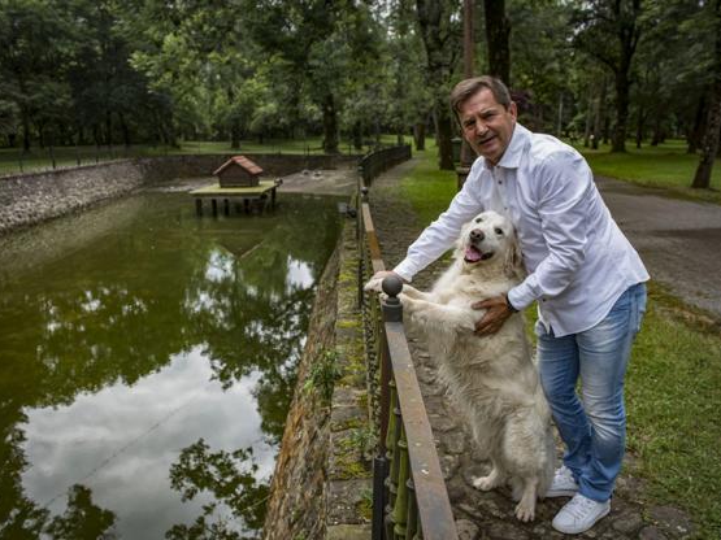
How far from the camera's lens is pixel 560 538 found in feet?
10.5

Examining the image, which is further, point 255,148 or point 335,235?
point 255,148

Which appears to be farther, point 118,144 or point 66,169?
point 118,144

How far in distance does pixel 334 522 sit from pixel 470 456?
4.07ft

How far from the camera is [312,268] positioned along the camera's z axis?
17.5m

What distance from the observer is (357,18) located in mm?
14828

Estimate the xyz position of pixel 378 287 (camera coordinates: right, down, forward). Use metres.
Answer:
(0.10, 0.09, 2.88)

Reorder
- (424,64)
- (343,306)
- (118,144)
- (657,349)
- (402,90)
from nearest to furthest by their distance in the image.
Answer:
(657,349) → (343,306) → (424,64) → (402,90) → (118,144)

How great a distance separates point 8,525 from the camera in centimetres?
665

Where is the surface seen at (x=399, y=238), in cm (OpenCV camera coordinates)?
(87, -71, 1211)

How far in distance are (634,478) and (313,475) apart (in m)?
2.62

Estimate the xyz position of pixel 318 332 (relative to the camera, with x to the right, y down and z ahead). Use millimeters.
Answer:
(-762, 1154, 9916)

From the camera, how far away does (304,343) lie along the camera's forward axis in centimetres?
1177

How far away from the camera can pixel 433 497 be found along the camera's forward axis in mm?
1612

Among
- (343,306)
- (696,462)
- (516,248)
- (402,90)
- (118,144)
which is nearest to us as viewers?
(516,248)

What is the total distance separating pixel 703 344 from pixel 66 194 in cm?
2951

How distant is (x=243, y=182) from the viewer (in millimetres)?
28152

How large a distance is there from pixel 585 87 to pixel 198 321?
51.8 m

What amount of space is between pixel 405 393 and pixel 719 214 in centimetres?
1649

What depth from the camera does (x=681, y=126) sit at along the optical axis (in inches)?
2367

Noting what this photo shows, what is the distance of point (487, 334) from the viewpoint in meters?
2.89

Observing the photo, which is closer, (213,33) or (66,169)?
(213,33)

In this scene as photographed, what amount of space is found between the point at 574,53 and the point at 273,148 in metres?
31.4
